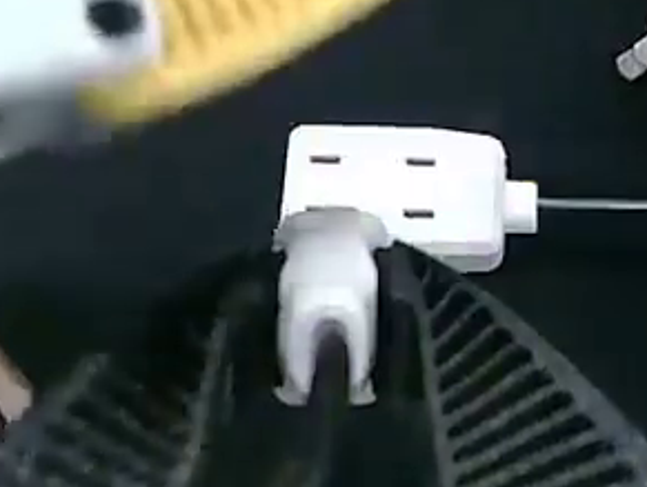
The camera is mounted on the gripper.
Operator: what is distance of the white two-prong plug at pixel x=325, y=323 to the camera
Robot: 12.3 centimeters.
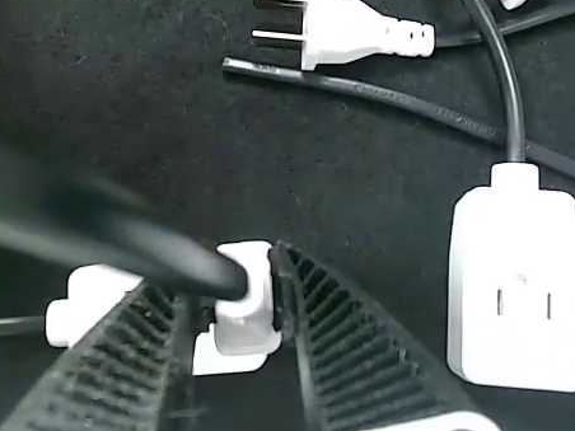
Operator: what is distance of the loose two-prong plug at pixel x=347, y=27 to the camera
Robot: 16.1 centimeters.
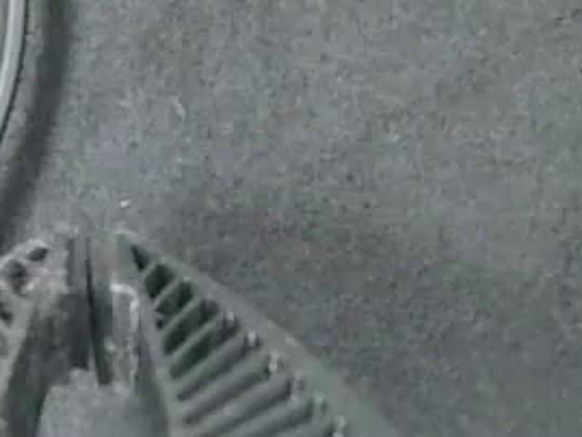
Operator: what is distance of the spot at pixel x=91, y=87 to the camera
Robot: 13.5 centimeters.
